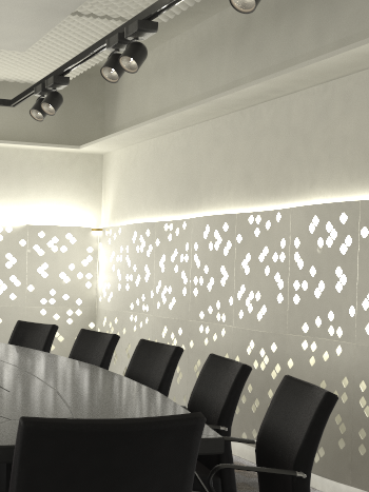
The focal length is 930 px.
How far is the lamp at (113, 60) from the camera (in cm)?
403.8
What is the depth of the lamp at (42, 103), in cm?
515.3
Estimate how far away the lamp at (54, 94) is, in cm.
494.2
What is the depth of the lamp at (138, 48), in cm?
382.7
